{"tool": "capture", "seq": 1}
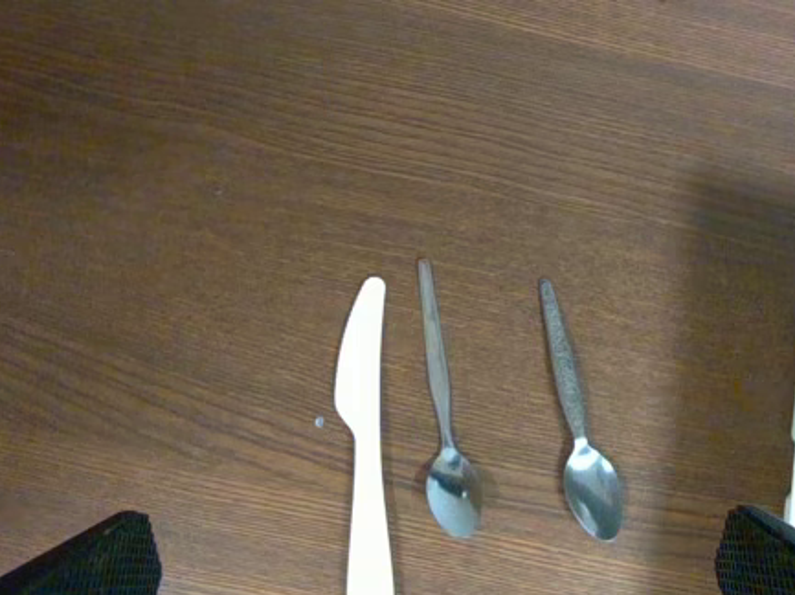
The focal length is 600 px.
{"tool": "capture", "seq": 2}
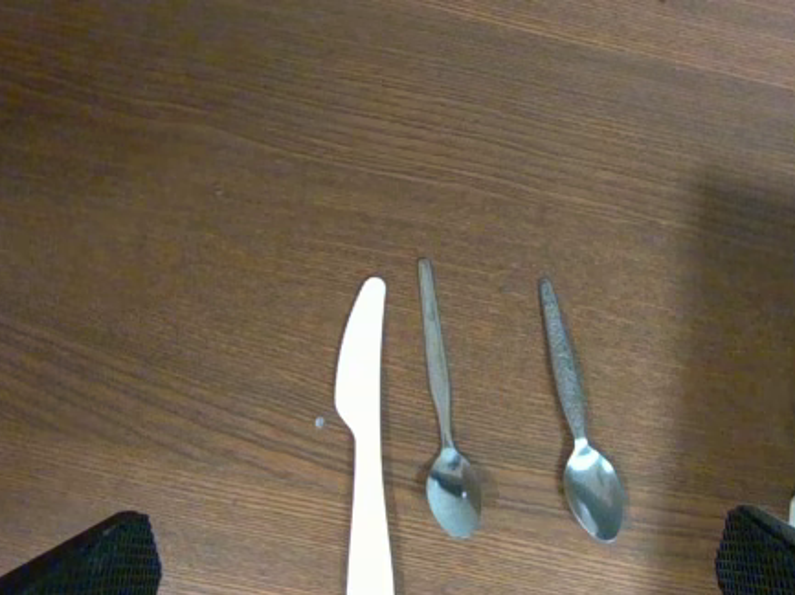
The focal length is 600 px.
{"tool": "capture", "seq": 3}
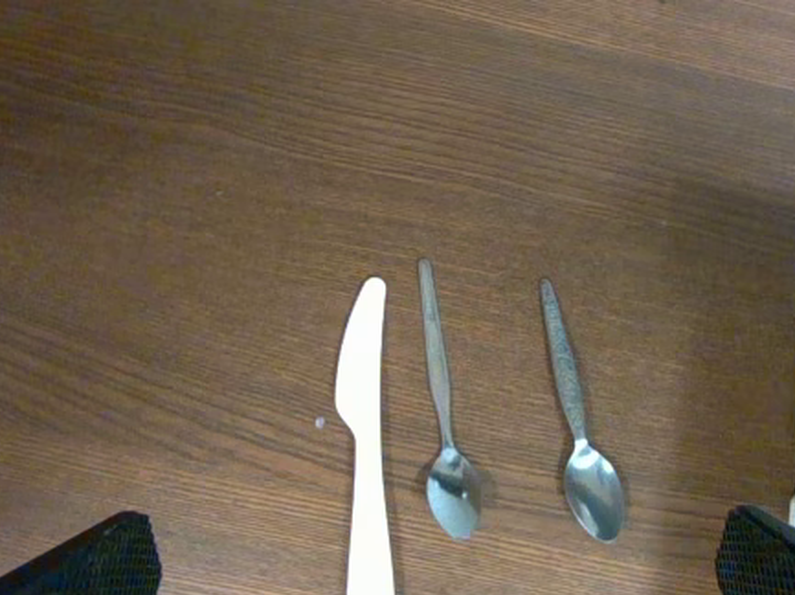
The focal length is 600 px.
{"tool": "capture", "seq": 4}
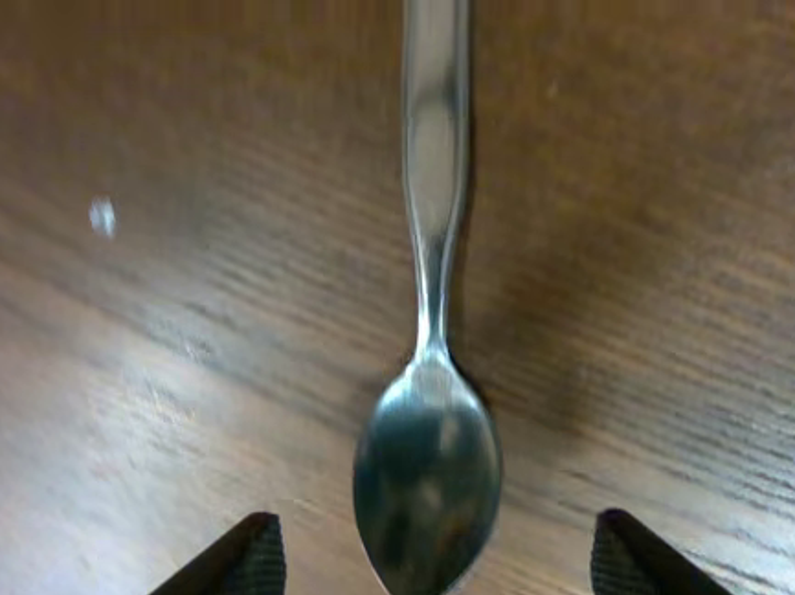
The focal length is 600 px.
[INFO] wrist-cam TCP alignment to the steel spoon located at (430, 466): 0.1 cm to the left and 0.4 cm up
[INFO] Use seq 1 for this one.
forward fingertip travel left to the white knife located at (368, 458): 16.8 cm
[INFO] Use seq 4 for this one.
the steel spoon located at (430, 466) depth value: 10.5 cm
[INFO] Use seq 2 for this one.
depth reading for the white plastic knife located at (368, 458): 29.6 cm
